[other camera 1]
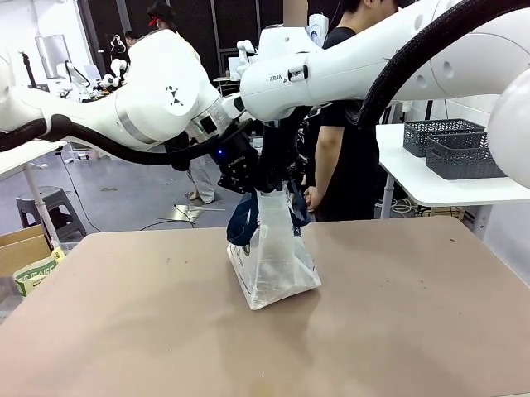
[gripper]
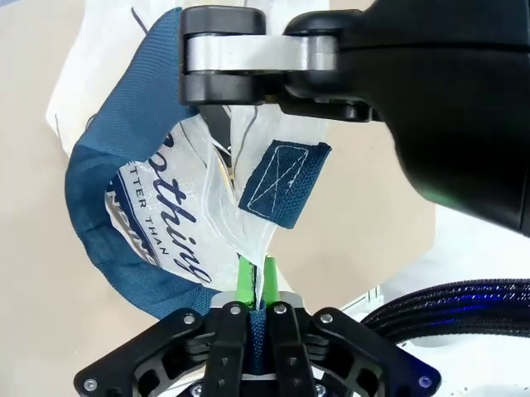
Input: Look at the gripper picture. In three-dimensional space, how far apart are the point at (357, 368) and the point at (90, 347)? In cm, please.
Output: 40.7 cm.
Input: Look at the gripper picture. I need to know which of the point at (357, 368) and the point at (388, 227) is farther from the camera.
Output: The point at (388, 227).
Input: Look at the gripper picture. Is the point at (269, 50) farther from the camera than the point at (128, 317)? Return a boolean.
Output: False
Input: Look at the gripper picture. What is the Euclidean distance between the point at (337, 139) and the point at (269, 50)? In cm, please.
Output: 43.0 cm.
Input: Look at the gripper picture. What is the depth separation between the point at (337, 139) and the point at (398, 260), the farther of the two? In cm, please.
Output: 12.4 cm.
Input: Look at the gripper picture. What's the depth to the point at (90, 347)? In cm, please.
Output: 34.2 cm.
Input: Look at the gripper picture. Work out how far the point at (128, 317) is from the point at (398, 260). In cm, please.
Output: 53.4 cm.
